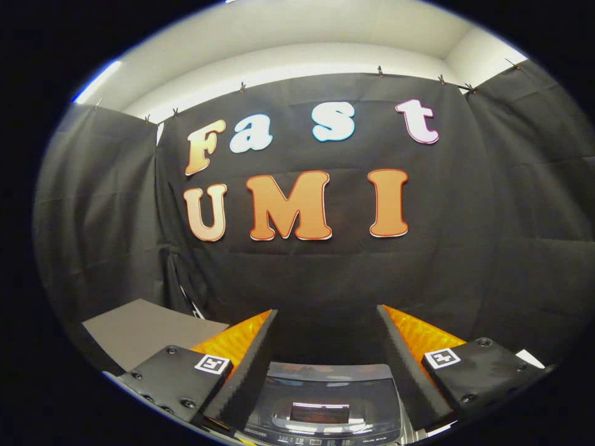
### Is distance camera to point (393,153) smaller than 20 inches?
nope

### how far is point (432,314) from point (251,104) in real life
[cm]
Roughly 155.2 centimeters.

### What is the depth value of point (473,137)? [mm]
It's 614 millimeters away.

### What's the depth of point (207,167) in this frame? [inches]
It's about 37.3 inches away.

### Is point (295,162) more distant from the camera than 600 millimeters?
yep

